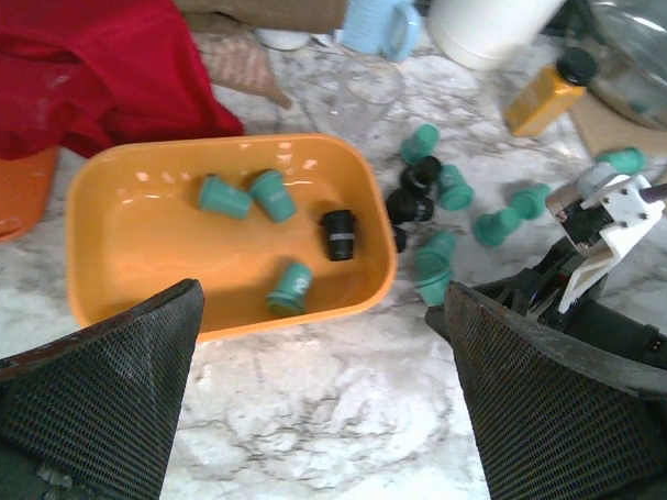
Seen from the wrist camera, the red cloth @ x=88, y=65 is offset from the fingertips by 180 mm left.
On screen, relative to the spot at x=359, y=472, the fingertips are higher.
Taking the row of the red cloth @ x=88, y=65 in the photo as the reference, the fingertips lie below it.
